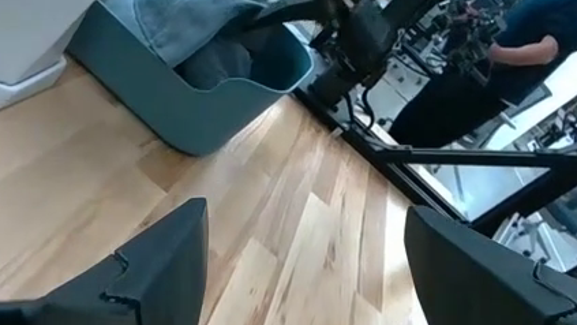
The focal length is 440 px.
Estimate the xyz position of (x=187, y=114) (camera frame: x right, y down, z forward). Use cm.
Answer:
(-9.5, -4.6, 41.3)

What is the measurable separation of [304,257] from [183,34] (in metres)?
0.26

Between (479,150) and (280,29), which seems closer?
(280,29)

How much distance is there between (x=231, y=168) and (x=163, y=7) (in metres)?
0.18

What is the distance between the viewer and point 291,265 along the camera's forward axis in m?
0.45

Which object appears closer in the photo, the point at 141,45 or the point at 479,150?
the point at 141,45

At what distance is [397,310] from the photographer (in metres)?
0.52

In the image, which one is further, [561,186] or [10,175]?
[561,186]

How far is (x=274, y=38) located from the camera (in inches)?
19.43

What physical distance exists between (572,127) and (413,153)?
4.19 m

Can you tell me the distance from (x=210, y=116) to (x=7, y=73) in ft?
0.55

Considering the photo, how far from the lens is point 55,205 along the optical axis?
315 millimetres

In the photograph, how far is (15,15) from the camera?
28.3cm

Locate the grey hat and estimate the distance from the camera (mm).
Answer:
[193, 17], 413 mm

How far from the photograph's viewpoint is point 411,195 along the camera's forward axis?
2.542 ft

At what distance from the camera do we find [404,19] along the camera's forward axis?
64.2 cm

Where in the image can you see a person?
[529, 30]

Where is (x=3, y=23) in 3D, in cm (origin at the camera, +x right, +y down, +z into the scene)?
(-18.8, -9.1, 28.5)

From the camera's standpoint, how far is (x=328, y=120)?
2.406 feet
